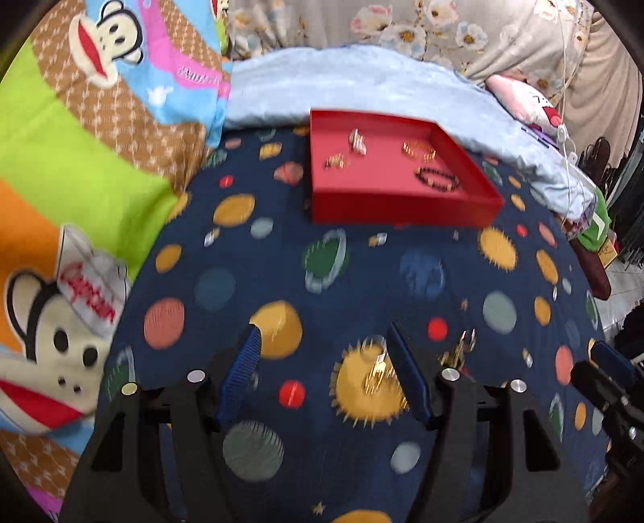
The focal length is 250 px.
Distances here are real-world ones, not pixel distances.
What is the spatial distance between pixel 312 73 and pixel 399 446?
0.817 meters

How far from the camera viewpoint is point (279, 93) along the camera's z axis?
43.6 centimetres

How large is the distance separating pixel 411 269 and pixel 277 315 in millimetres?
137

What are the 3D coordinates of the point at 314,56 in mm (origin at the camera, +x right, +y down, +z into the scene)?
(-33, -820, 740)

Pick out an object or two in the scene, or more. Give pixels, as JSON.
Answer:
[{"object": "gold chain", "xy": [376, 374]}]

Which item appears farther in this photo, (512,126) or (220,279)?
(512,126)

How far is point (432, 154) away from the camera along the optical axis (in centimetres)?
38.1

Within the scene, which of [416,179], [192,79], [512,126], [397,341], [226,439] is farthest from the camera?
[512,126]

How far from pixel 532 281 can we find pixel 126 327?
1.559 feet

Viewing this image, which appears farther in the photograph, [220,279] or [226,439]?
[220,279]

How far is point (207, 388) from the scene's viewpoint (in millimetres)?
68

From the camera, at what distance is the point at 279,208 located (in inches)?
11.07

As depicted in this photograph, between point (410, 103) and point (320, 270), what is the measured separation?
491mm

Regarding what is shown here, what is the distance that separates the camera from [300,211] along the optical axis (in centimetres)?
27.9

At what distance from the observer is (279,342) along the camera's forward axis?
19.1cm

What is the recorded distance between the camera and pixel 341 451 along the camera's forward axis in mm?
142

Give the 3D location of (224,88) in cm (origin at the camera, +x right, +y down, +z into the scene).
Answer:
(-21.8, -38.5, 42.1)

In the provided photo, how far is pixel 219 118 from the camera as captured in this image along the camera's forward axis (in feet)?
1.196
